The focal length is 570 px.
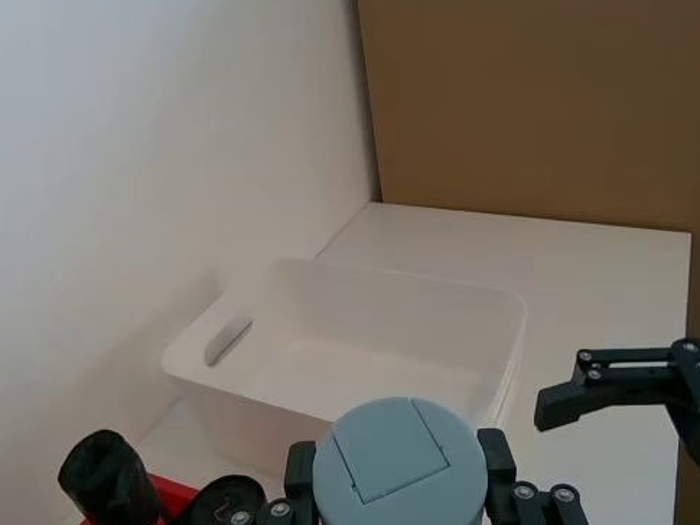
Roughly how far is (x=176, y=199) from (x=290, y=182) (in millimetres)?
202

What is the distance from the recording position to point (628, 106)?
2.286 ft

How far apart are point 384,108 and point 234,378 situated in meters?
0.47

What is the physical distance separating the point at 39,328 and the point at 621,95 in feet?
2.25

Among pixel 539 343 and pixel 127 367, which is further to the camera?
pixel 539 343

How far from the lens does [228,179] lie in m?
0.67

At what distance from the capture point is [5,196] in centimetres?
44.6

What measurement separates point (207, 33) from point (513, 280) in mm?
459

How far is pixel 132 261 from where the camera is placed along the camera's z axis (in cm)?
56.0

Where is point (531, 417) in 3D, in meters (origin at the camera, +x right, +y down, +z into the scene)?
(0.175, 0.149, 0.537)

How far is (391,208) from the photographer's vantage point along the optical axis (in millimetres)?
931

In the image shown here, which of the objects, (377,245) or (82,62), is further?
(377,245)

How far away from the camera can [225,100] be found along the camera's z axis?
25.31 inches

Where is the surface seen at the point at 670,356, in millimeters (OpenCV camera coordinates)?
(129, 38, 222)

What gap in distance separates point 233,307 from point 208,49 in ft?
0.90

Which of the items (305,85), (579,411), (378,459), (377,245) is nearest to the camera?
(378,459)

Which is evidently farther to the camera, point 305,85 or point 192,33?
point 305,85

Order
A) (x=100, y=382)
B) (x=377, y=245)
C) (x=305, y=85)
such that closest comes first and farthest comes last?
(x=100, y=382)
(x=305, y=85)
(x=377, y=245)

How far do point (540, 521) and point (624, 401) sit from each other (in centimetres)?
10.5

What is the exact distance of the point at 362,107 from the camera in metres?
0.90

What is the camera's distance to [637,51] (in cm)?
66.2

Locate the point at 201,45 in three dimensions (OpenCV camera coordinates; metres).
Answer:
(-0.154, -0.226, 0.600)

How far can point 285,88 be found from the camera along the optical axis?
2.407ft
